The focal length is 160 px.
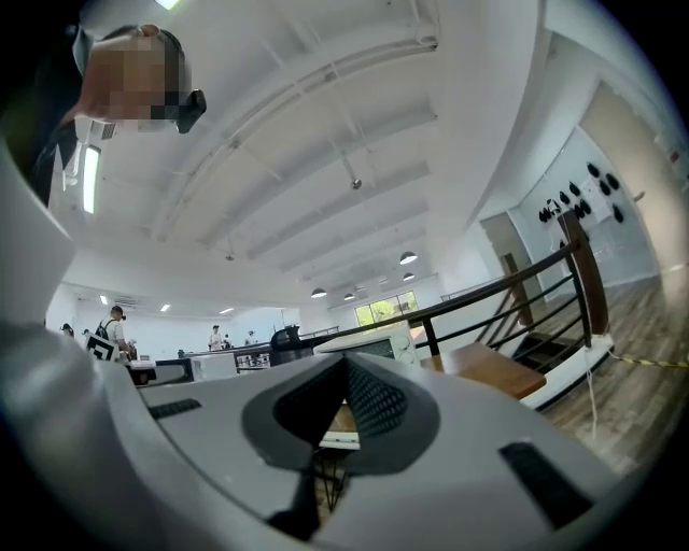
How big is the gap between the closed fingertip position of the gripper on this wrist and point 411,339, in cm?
54.0

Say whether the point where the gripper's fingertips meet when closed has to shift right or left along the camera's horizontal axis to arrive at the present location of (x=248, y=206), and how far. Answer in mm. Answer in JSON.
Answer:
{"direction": "left", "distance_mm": 1923}

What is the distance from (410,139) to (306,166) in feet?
6.320

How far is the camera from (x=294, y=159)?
7.512 ft

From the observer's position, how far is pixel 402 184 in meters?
3.287

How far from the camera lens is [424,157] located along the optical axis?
273.8cm

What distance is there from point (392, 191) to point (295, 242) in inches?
113.98

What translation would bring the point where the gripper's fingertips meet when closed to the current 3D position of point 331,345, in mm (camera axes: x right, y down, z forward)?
(-47, 254, 537)

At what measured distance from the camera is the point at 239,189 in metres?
2.447

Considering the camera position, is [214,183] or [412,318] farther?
[214,183]

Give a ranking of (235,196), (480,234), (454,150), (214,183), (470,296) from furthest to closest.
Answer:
1. (480,234)
2. (235,196)
3. (214,183)
4. (454,150)
5. (470,296)

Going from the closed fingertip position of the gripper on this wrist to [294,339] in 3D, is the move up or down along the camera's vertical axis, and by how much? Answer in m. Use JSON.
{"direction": "down", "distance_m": 0.471}

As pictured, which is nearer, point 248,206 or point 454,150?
point 454,150

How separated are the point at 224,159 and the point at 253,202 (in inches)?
47.66

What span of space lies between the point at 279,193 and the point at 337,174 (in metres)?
1.145

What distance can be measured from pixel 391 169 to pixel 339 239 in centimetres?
246.4

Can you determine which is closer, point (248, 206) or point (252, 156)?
point (252, 156)

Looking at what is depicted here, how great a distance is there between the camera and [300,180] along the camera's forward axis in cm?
257.0

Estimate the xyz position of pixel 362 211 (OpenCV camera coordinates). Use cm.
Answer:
(45.7, -154.1, 392.6)

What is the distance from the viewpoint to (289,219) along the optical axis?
3.661 m

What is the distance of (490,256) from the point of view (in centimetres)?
277.1

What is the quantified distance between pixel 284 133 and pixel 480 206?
3.227m

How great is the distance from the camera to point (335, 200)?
11.529ft

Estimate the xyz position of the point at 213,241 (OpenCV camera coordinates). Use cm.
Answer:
(-324.2, -77.3, 337.2)

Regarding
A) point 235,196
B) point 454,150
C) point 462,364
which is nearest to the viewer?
point 462,364

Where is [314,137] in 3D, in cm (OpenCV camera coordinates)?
(-43.8, -203.6, 200.4)

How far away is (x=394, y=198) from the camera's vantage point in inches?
146.34
